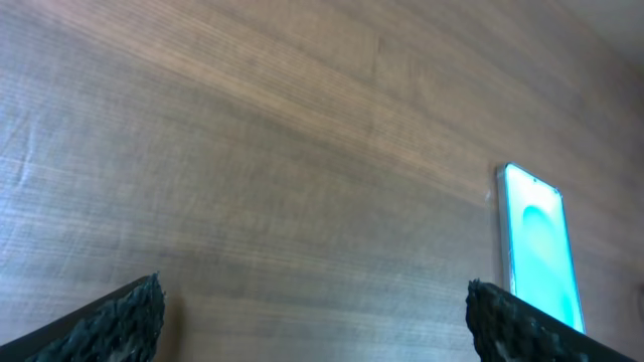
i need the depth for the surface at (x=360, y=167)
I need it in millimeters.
180
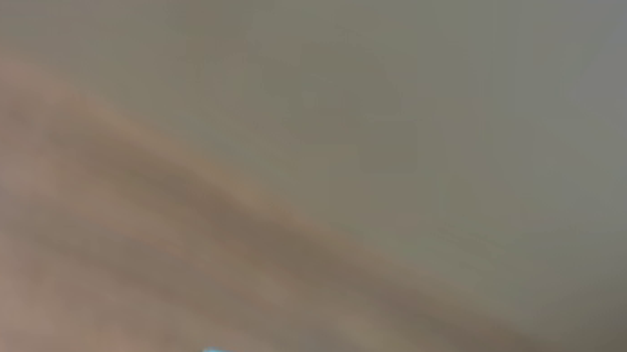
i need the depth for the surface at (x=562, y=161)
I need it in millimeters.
665
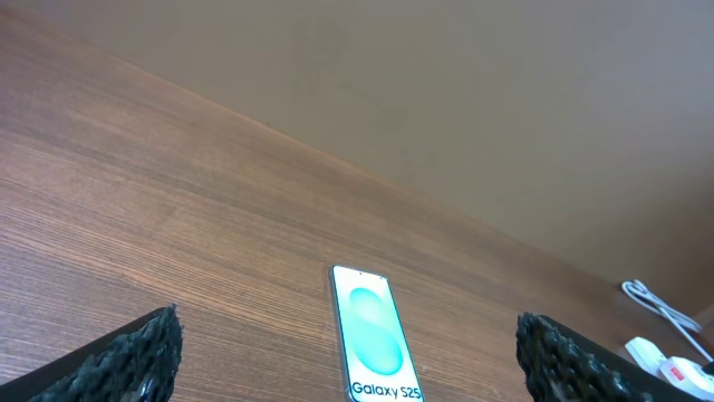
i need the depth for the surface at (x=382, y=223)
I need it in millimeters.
518
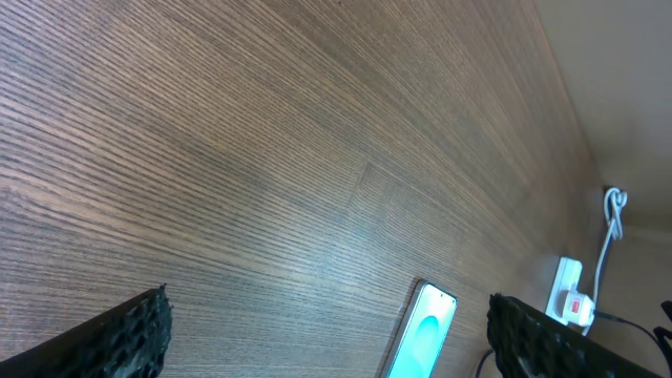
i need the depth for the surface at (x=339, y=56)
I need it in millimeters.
220
